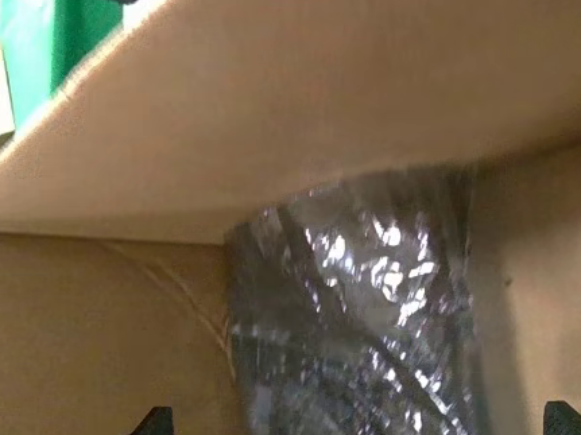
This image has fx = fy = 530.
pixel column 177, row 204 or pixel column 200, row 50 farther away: pixel column 177, row 204
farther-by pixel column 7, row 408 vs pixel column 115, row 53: 10.7cm
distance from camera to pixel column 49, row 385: 23.7cm
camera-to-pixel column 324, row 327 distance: 24.6cm
